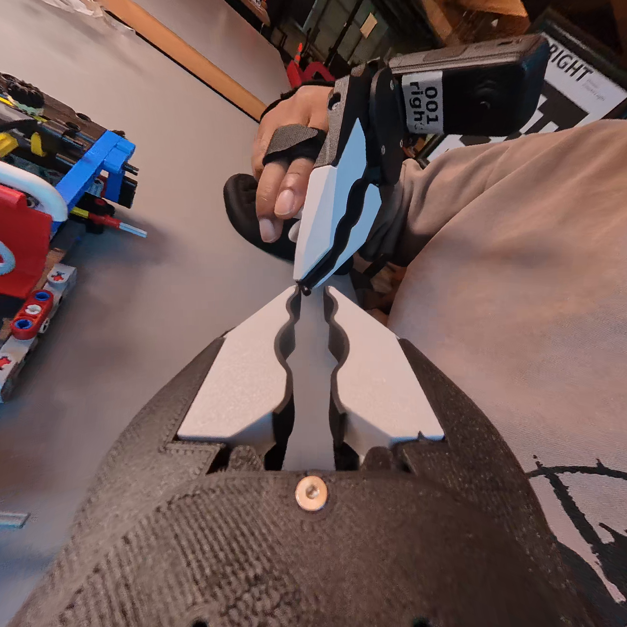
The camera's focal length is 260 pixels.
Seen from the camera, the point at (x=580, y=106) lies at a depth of 48.4 cm.
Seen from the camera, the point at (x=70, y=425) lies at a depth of 11.7 cm.
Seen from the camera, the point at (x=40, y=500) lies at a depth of 10.1 cm.
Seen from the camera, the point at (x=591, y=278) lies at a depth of 18.0 cm.
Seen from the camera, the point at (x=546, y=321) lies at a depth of 18.5 cm.
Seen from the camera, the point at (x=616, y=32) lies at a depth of 291.1 cm.
